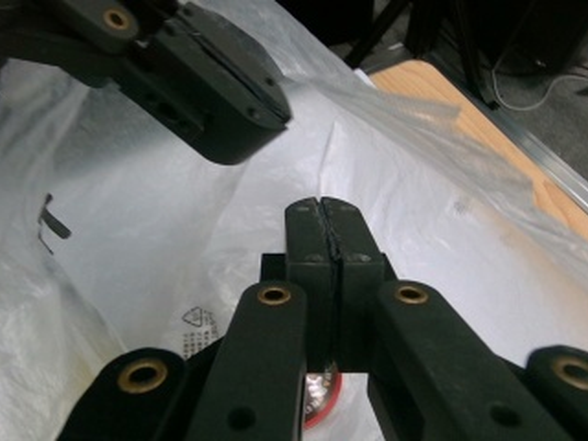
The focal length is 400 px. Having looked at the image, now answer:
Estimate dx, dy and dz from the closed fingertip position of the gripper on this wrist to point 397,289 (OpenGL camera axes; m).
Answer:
(0.010, -0.006, 0.040)

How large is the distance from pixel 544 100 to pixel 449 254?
1.255 m

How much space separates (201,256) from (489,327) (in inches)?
9.24

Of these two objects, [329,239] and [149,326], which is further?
[149,326]

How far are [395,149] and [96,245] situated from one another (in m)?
0.292

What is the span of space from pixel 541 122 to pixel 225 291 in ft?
4.281

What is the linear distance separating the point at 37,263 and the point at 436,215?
350mm

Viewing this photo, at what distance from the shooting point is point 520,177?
1.243 ft

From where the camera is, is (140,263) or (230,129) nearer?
(230,129)

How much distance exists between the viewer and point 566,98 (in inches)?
50.72

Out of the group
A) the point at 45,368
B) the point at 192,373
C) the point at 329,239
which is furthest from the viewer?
the point at 45,368

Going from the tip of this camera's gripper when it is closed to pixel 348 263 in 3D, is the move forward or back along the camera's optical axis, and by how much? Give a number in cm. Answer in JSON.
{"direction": "back", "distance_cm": 3.4}

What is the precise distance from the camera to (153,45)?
9.6 cm

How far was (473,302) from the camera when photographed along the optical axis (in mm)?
310

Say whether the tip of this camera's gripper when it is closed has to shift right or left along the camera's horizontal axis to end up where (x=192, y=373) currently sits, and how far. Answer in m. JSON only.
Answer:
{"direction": "left", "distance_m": 0.024}

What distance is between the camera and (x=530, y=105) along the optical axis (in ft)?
4.215

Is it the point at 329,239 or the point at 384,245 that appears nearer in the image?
the point at 329,239

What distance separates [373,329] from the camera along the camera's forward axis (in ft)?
0.249

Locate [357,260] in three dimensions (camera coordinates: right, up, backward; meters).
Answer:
(0.013, -0.008, -0.079)

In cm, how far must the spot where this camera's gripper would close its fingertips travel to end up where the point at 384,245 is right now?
23.8

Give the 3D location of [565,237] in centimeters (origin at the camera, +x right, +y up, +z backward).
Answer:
(24.0, -1.5, -35.0)

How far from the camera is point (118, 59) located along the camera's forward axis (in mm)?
95

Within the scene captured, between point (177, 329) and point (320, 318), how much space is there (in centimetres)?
25.9

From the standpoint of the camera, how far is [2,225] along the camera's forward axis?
0.359 meters

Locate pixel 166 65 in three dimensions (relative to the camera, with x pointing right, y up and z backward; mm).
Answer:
(-32, 38, -99)

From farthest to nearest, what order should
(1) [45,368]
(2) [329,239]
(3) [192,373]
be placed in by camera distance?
(1) [45,368] → (2) [329,239] → (3) [192,373]

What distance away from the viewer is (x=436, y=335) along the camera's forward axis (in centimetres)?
6.0
